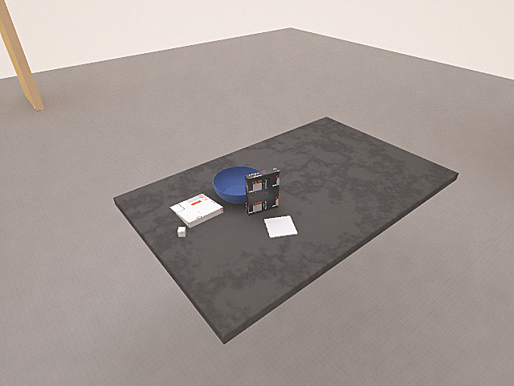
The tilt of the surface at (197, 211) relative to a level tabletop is 9°.
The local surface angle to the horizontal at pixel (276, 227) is 0°.
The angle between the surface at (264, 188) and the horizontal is 90°.
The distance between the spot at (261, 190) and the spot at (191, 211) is 0.215m.
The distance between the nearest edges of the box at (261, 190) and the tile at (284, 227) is 0.035m.
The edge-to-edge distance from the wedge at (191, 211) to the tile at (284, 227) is 0.124m.
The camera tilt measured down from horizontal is 36°.
